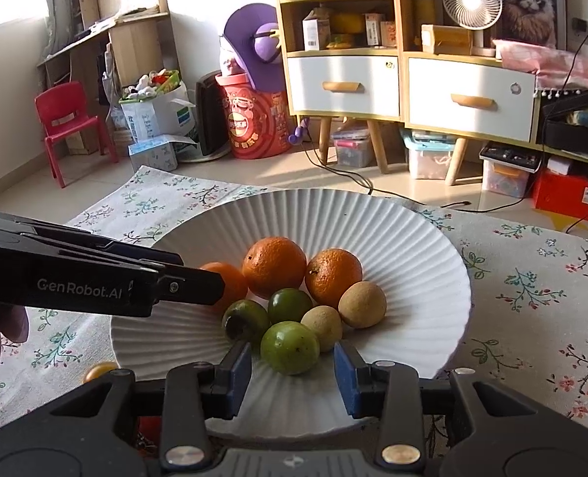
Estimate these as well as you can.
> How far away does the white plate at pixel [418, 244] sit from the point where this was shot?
9.1 in.
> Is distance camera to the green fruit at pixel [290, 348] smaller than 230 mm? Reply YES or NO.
YES
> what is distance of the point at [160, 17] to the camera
I'd say 58.5 in.
